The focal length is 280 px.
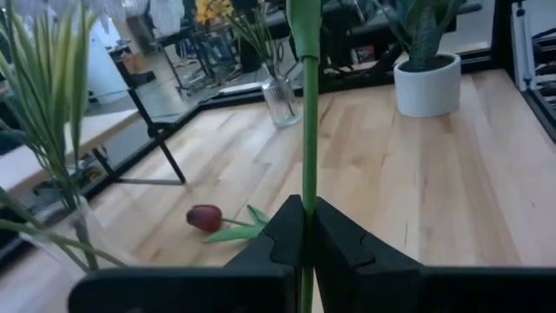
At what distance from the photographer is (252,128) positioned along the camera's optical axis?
630mm

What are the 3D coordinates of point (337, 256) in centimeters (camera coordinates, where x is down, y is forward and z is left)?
(2.3, 6.7, -1.4)

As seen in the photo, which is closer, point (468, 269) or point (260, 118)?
point (468, 269)

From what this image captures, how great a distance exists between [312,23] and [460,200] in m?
0.29

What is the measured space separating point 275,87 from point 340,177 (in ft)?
0.81

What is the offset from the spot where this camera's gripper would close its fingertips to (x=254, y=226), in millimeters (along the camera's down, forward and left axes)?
(64, 238, 43)

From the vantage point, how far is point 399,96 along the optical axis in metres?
0.47

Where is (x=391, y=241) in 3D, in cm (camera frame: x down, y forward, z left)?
(8.4, 28.8, -11.4)

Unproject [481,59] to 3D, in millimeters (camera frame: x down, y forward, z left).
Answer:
(-187, 521, -377)

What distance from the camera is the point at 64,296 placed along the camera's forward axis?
0.34m

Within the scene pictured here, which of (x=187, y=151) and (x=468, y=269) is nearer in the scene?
(x=468, y=269)

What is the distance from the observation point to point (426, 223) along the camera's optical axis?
0.963 ft

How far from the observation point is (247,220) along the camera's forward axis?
378 millimetres

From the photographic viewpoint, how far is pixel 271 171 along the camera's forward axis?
453 mm

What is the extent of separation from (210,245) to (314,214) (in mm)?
311

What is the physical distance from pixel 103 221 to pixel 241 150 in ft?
0.86

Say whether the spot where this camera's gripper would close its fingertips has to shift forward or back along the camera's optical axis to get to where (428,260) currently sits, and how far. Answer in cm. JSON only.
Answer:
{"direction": "forward", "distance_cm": 15.1}

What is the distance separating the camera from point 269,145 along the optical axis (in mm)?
536

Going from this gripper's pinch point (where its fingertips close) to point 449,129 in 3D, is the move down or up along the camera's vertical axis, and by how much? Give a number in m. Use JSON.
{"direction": "up", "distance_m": 0.062}

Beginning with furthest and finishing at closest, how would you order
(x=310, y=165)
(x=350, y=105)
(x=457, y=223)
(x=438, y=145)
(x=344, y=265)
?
(x=350, y=105)
(x=438, y=145)
(x=457, y=223)
(x=310, y=165)
(x=344, y=265)

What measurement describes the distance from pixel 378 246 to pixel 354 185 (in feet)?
1.03

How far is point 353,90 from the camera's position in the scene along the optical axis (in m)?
0.63

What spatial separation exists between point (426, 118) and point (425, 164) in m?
0.12

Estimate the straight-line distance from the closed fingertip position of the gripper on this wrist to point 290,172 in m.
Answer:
0.33

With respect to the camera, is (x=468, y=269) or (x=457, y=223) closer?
(x=468, y=269)

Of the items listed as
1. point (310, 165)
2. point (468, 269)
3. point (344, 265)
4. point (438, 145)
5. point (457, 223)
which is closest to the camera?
point (468, 269)

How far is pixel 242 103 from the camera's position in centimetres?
78.5
